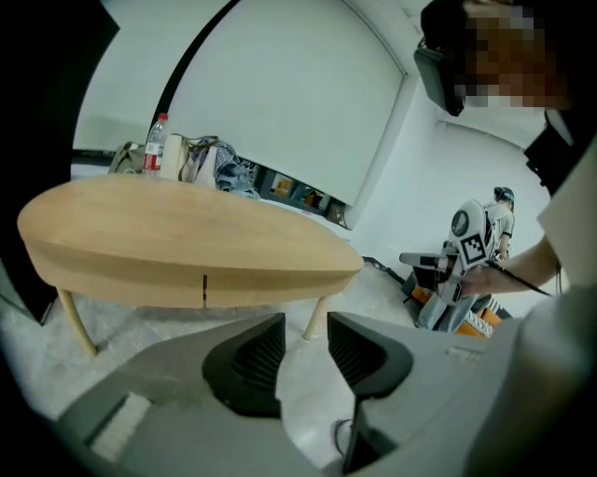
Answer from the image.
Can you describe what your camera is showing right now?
I see a room with a light wooden table in front of my gripper, some items behind it, and people on the right, one close by holding a white handheld device with a square marker on it.
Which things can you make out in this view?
I can make out a wooden table, a bottle with a red label, some bags or fabric, a large pale screen or blind, people, a white device with a square marker, and my black gripper fingers.
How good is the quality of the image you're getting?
It's bright enough to see the room, but it's a bit soft, with strong wide-angle distortion, dark corners and a pixelated patch at the upper right.
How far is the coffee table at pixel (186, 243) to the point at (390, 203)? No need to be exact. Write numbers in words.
Seventy-four inches.
